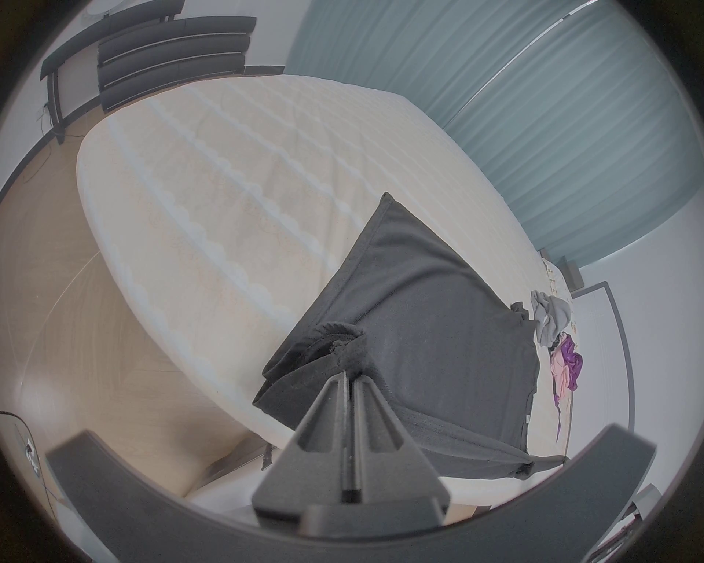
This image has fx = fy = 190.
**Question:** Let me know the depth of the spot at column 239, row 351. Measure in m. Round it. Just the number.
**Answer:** 0.13

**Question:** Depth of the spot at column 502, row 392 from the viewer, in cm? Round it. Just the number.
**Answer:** 26

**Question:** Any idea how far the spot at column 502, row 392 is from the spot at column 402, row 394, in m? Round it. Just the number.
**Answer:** 0.25

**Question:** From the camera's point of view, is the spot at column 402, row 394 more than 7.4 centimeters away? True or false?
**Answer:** true

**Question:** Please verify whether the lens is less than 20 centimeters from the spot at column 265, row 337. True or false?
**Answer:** true

